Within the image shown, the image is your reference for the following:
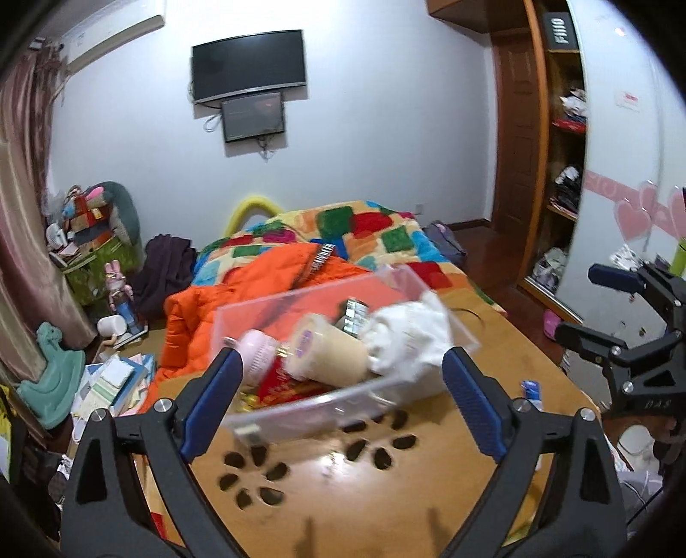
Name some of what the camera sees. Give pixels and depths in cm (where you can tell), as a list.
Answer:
- pink-capped bottle (257, 349): 25.8 cm
- orange jacket (257, 283): 42.5 cm
- clear plastic bin (314, 415)

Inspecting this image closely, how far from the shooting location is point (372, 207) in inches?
40.79

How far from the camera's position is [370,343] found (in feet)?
0.82

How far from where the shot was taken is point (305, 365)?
0.22m

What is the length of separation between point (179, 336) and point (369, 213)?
0.79 m

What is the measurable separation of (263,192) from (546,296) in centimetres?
193.9

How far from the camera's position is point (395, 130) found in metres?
1.72

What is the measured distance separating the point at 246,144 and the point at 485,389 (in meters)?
1.79

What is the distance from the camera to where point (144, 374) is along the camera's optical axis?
56.9 centimetres

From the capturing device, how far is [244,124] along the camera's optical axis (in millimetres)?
1346

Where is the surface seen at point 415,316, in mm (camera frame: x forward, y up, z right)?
(244, -38, 69)

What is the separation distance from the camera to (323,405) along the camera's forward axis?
0.639 ft

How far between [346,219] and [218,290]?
25.11 inches

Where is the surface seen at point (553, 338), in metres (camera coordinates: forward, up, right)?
(1.028, -0.321, 1.101)

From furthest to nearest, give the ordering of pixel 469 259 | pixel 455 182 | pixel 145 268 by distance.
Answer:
pixel 455 182 > pixel 469 259 > pixel 145 268

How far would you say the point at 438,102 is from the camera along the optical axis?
1.68 metres

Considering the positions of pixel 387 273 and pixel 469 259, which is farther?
pixel 469 259

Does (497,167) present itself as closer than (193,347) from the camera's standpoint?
No
